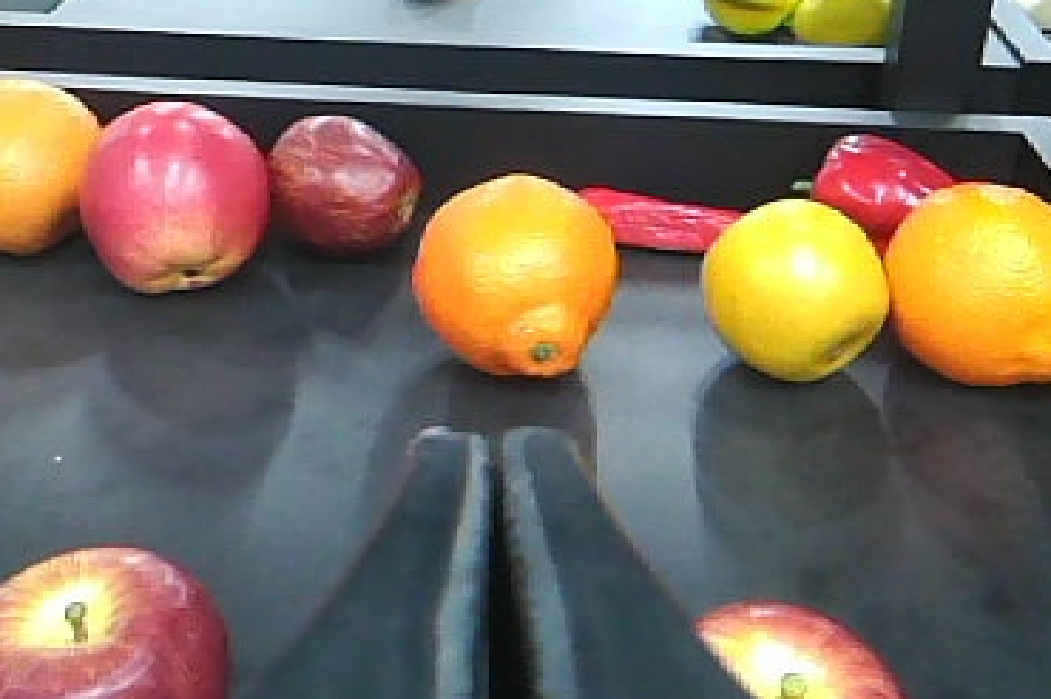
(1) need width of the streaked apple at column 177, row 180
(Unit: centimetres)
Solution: 9.0 centimetres
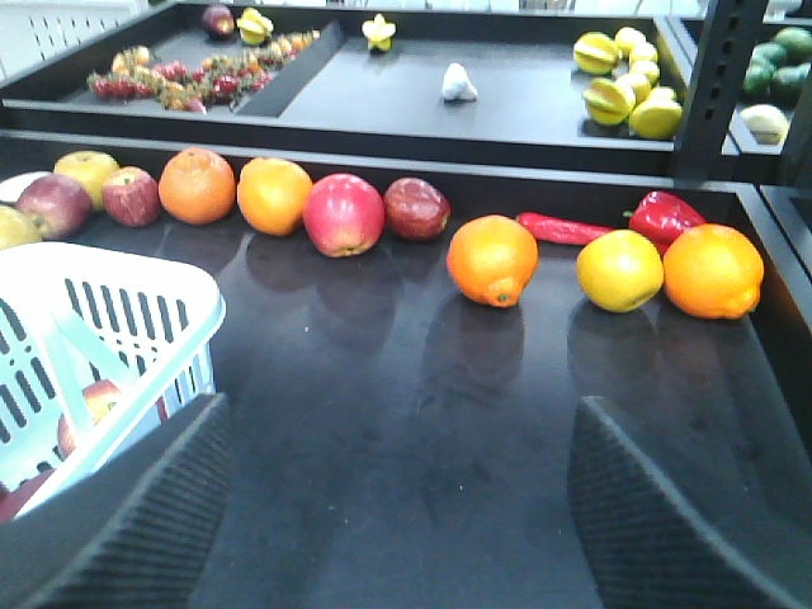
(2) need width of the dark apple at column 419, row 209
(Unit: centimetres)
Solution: 8.1 centimetres
